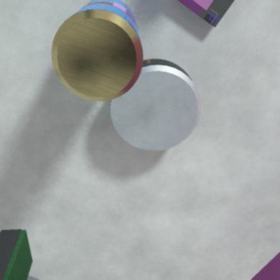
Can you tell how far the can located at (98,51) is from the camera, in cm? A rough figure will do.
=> 19
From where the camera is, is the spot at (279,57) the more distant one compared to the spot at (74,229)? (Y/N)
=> N
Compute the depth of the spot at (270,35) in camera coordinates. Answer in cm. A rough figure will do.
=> 32
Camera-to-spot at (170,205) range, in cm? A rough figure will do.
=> 41
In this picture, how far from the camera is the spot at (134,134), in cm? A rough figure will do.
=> 32
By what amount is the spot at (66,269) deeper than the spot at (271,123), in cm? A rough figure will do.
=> 8
